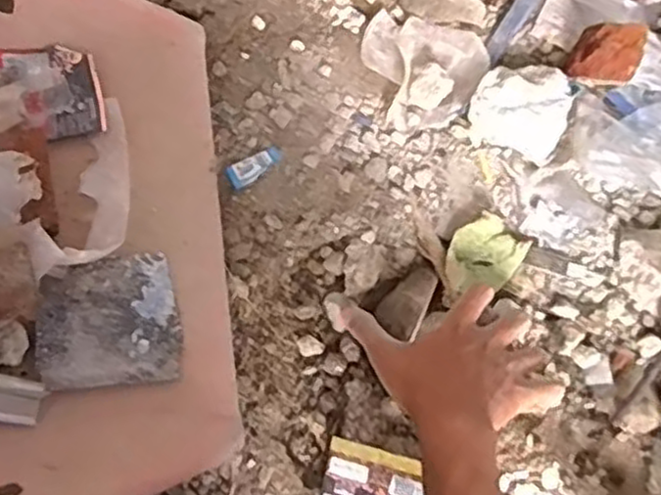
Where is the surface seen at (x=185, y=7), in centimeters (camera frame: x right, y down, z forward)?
(-13.7, -22.8, 64.5)

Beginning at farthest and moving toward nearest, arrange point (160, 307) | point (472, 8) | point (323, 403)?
point (472, 8) > point (323, 403) > point (160, 307)

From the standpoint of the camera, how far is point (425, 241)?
2.186 ft

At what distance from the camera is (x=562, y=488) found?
2.153ft

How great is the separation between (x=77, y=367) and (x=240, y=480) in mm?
162

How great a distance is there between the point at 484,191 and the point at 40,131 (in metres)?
0.402

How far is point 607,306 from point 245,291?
330 mm

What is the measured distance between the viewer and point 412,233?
66.7cm

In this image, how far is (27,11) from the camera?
554mm

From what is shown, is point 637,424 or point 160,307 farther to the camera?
point 637,424

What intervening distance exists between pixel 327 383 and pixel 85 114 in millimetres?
317

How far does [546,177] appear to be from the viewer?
0.692 m

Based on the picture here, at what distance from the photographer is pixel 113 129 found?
586 millimetres

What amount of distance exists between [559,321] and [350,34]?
0.327 meters

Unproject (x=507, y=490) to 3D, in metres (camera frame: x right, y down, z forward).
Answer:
(0.147, 0.210, 0.658)

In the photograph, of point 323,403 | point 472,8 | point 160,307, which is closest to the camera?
point 160,307

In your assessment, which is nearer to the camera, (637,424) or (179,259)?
(179,259)

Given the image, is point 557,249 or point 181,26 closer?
point 181,26

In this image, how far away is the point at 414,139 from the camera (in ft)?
2.227

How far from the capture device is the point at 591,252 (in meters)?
0.696

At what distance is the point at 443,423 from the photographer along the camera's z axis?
51.1 cm

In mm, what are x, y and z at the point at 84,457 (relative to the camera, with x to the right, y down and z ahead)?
(-179, 154, 492)

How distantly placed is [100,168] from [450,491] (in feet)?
1.194
